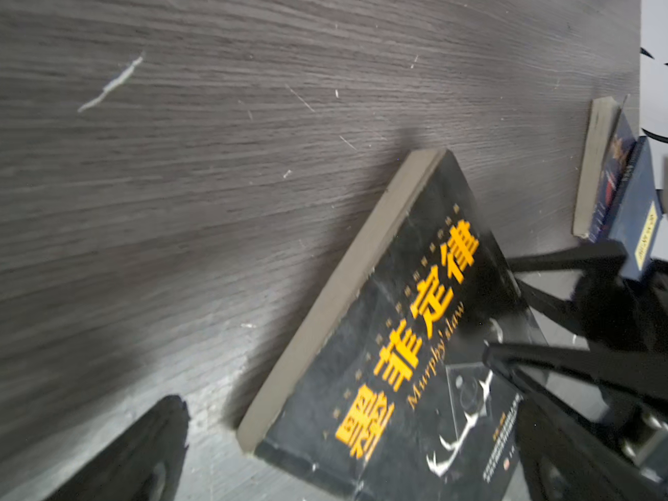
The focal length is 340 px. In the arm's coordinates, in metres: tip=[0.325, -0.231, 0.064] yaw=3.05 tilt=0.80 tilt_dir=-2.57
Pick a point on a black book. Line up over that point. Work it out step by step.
Black book: at (382, 413)
Spot straight below the gripper: (260, 358)
Error right in the image: about 0.053 m
Error up in the image: about -0.033 m
Image right, in the arm's axes = (cos(yaw), sin(yaw)) = (cos(3.05), sin(3.05)) = (-0.996, 0.091)
Image up, in the arm's axes = (-sin(yaw), cos(yaw)) = (-0.091, -0.996)
Move = error right * image right + error up * image up = 0.053 * (-0.996, 0.091) + (-0.033) * (-0.091, -0.996) = (-0.050, 0.038) m
Target = tip + move = (0.325, -0.231) + (-0.050, 0.038) = (0.275, -0.193) m
Distance to move = sqrt((-0.050)^2 + 0.038^2) = 0.063 m
Lined up to begin with (within 0.02 m)? 0.063 >= 0.02, so no
